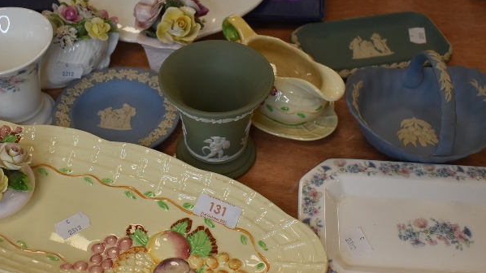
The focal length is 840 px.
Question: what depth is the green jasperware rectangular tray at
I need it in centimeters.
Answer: 82.0 cm

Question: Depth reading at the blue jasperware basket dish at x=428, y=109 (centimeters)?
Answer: 75.2 cm

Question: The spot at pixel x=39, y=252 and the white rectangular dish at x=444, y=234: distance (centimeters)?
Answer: 31.4 cm

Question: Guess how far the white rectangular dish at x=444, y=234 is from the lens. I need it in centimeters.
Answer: 66.4 cm

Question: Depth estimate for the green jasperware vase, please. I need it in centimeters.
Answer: 68.2 cm

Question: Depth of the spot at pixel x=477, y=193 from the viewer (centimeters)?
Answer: 68.5 cm

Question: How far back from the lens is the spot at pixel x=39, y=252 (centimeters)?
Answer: 63.7 cm

